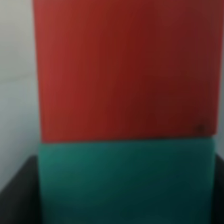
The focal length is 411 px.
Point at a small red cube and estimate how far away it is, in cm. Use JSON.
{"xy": [126, 42], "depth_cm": 8.7}
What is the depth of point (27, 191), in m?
0.099
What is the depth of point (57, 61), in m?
0.087
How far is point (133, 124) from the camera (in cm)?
9.2
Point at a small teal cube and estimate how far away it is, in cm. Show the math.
Location: (124, 185)
Opposite edges: (39, 184), (213, 184)
Apparent size = 213 - 39 = 174 px
Physical size: about 4.1 cm
Depth = focal length * physical size / apparent size = 411 * 4.1 / 174 = 9.7 cm
